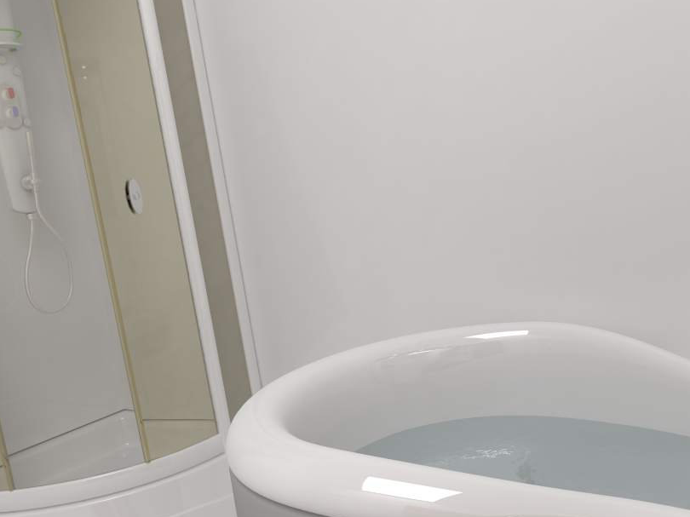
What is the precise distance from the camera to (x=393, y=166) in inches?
87.2

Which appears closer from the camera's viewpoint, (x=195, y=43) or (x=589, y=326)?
(x=589, y=326)

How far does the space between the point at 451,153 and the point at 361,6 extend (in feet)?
1.66

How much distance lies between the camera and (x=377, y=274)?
232 centimetres

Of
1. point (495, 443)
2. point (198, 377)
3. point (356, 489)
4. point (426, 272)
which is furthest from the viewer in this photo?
point (198, 377)

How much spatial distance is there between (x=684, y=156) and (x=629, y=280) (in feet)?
1.07

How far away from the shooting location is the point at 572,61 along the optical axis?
1.84m

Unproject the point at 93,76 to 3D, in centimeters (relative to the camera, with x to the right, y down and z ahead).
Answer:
(-74, -53, 227)

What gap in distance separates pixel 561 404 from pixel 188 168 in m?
1.40

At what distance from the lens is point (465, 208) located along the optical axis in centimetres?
209

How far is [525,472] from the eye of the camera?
5.03ft

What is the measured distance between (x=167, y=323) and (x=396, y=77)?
3.41ft

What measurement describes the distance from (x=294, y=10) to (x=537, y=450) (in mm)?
1489

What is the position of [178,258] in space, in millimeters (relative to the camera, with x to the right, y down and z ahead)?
(-531, 1, 2445)

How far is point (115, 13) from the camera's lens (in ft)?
7.61

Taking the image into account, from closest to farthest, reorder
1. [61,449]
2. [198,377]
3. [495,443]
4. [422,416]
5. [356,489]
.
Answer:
[356,489] < [495,443] < [422,416] < [198,377] < [61,449]

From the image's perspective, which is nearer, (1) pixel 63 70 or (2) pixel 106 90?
(2) pixel 106 90

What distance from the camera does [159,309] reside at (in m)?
2.39

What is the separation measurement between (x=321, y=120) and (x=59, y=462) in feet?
5.64

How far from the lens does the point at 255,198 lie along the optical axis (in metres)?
2.58

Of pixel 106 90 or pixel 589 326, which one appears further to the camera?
pixel 106 90

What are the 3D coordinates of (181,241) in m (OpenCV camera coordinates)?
(-0.52, -0.05, 2.46)

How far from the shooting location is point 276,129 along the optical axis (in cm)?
247
